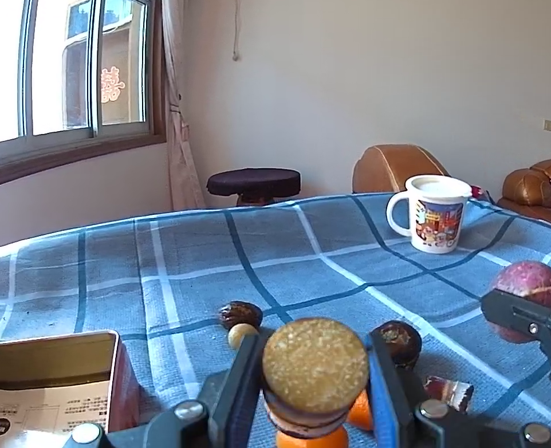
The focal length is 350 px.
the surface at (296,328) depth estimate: 0.107 m
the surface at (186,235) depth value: 0.453 m
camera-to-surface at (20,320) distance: 0.310 m
